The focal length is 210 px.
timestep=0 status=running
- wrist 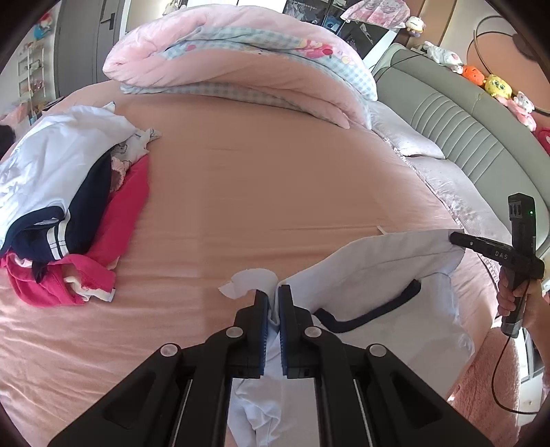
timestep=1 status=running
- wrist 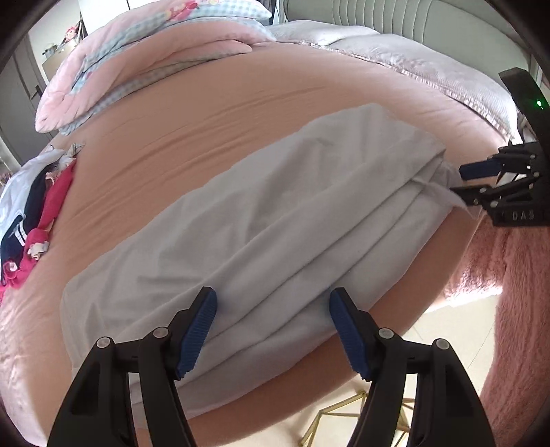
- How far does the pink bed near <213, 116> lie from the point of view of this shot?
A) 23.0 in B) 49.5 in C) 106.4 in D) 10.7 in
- D)
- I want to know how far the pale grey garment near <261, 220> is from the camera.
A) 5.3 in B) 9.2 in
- A)
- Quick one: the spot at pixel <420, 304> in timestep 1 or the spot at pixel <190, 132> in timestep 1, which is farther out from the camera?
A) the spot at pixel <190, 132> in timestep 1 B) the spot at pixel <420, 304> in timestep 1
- A)
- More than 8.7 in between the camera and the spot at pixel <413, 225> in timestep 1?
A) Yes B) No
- B)
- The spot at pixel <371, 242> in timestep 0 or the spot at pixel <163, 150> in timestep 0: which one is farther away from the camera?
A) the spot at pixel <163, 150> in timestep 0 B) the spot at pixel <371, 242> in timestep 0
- A)
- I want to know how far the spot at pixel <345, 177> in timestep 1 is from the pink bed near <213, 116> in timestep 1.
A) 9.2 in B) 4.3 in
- A)
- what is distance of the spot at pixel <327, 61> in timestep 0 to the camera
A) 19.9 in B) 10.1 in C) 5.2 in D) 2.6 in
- A)
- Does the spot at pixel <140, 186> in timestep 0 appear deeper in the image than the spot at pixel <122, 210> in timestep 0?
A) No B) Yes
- B)
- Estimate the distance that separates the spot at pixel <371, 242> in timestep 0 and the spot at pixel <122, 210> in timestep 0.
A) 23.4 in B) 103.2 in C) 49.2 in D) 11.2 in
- D)
